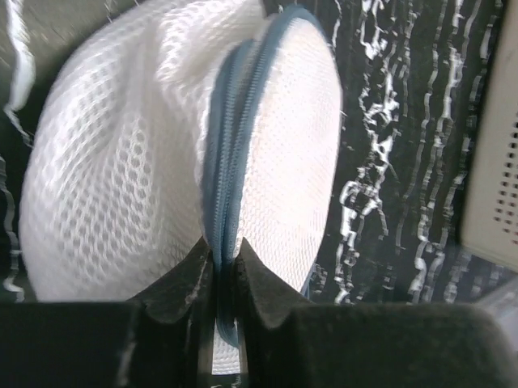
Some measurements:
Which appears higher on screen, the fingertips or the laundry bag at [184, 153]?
the laundry bag at [184, 153]

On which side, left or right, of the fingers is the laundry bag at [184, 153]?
left

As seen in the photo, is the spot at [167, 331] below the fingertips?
yes

